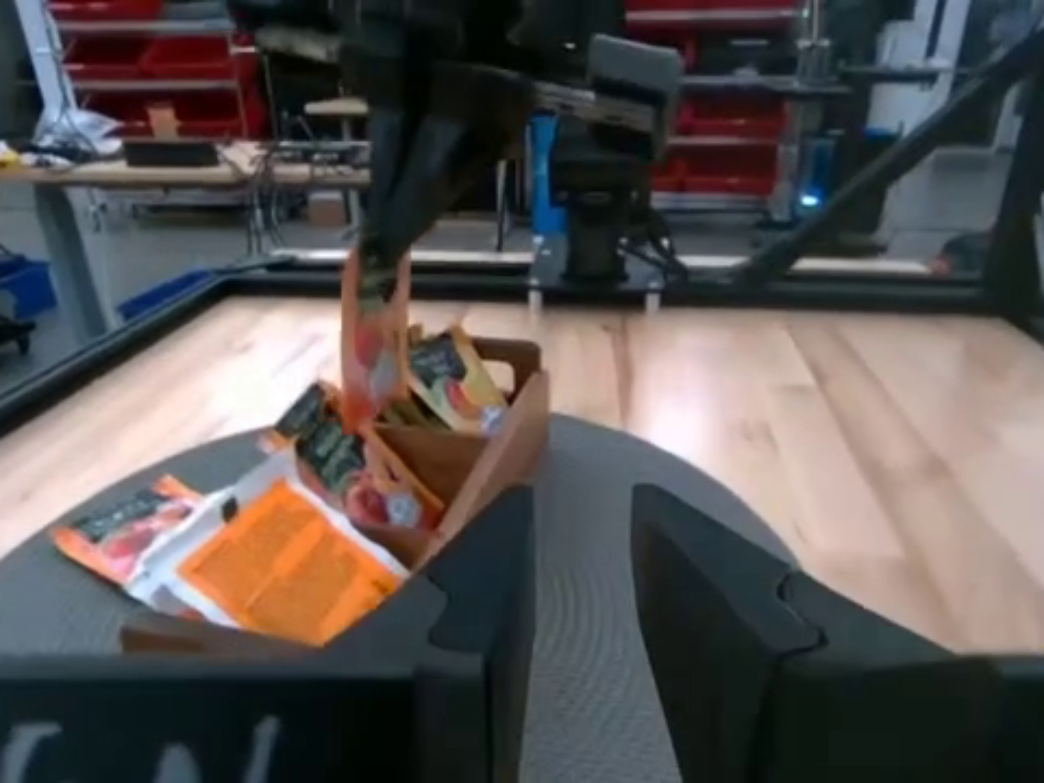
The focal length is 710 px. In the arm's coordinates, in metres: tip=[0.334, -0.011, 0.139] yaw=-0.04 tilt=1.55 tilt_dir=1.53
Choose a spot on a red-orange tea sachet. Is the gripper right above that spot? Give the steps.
Red-orange tea sachet: pixel (370, 346)
Going straight down, the gripper lands: below the image
Error right in the image ≈ -0.074 m
Error up in the image ≈ 0.186 m
Image right, in the arm's axes = (cos(yaw), sin(yaw)) = (cos(-0.04), sin(-0.04)) = (0.999, -0.040)
Image up, in the arm's axes = (-sin(yaw), cos(yaw)) = (0.040, 0.999)
Move = error right * image right + error up * image up = -0.074 * (0.999, -0.040) + 0.186 * (0.040, 0.999) = (-0.066, 0.189) m
New position = tip + move = (0.334, -0.011) + (-0.066, 0.189) = (0.268, 0.178) m
Length of the move = sqrt((-0.066)^2 + 0.189^2) = 0.200 m
Lined up (within 0.02 m)? 0.200 >= 0.02, so no
